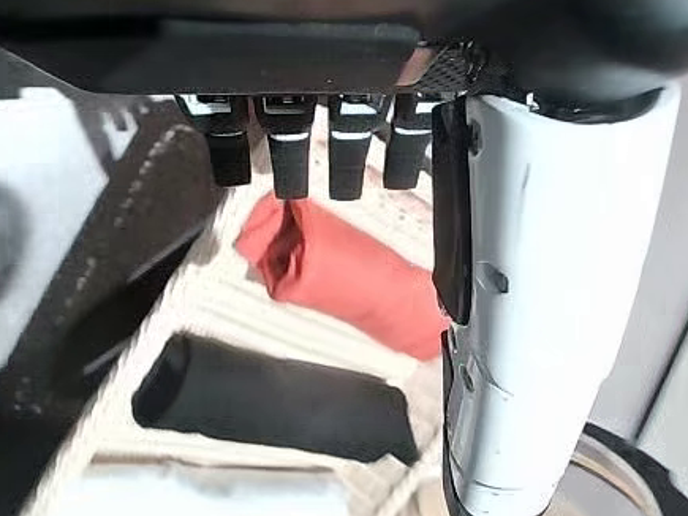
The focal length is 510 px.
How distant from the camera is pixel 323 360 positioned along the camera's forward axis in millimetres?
446

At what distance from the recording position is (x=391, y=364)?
491 mm

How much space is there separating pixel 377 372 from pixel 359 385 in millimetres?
31

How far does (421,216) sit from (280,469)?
0.26m

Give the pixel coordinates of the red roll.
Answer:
[344,274]

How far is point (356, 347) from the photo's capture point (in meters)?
0.46

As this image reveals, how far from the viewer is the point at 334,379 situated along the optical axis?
446 mm

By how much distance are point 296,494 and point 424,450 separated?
0.13 meters

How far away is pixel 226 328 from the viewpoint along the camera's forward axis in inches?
14.85

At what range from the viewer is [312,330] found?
0.42 meters

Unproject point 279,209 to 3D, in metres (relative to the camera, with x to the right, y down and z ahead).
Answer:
(-0.043, -0.032, 0.331)

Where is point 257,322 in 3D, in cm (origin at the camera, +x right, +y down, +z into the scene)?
(-6.6, 4.8, 38.9)

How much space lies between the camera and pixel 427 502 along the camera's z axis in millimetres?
558

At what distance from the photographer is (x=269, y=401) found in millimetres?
395
